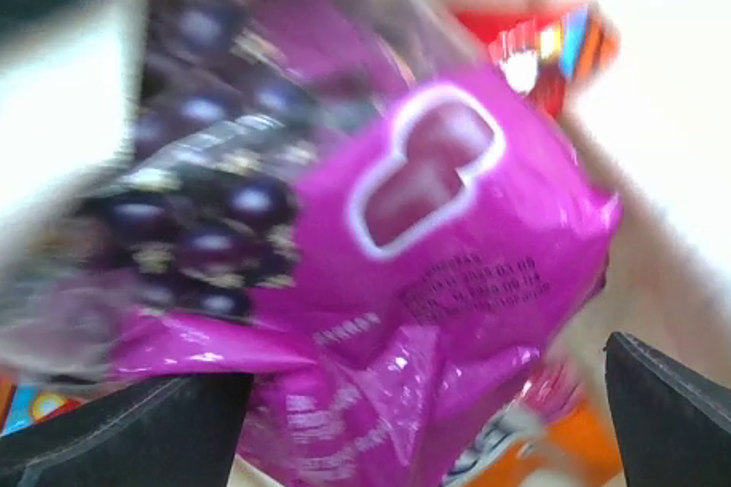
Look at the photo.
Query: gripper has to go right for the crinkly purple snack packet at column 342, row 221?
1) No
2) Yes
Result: 1
